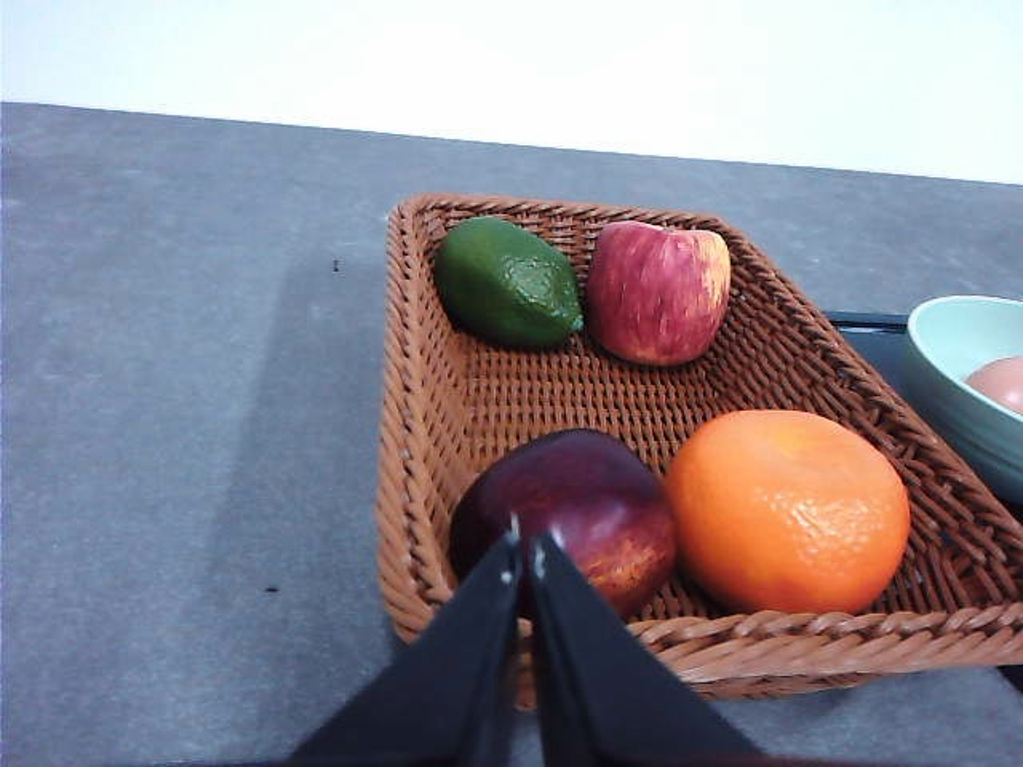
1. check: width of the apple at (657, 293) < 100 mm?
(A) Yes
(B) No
A
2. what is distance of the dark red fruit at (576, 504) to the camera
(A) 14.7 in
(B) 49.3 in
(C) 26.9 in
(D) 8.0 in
D
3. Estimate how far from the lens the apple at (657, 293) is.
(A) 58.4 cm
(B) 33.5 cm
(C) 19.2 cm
B
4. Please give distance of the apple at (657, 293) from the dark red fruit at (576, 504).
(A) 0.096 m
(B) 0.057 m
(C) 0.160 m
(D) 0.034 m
C
